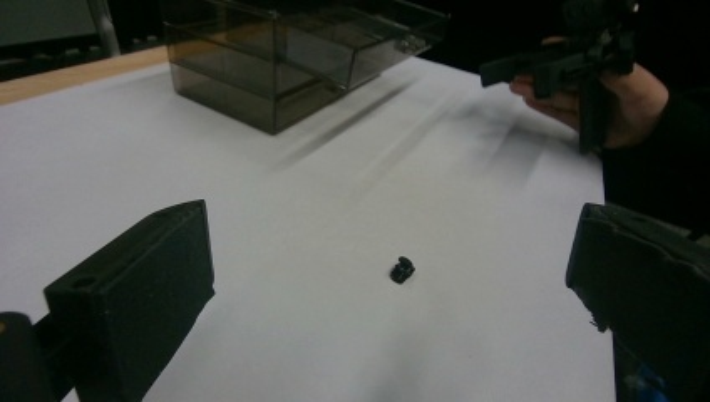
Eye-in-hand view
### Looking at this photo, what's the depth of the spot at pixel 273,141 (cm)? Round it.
34 cm

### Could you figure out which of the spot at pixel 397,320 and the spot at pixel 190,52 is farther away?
The spot at pixel 190,52

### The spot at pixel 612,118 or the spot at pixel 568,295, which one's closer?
The spot at pixel 568,295

